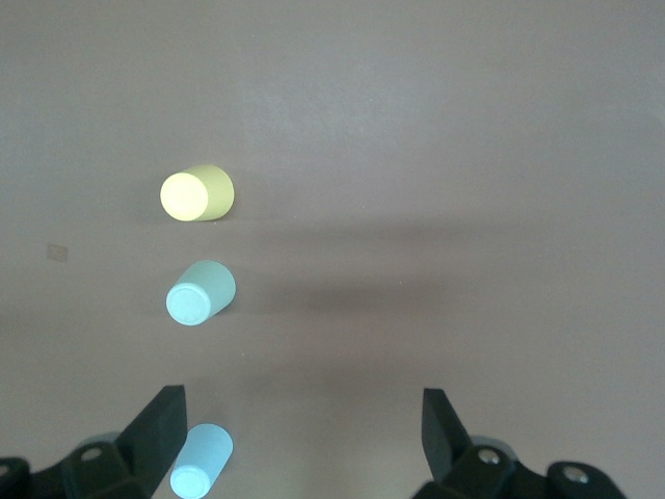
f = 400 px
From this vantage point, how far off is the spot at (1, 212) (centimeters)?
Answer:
Roughly 56.5cm.
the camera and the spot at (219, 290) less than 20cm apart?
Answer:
No.
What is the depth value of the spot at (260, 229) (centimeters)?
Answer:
Roughly 55.8cm.
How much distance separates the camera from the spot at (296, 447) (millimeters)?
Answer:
Roughly 628mm.
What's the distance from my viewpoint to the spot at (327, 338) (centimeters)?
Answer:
Roughly 58.8cm.
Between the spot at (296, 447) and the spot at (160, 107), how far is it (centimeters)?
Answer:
Roughly 53.5cm.
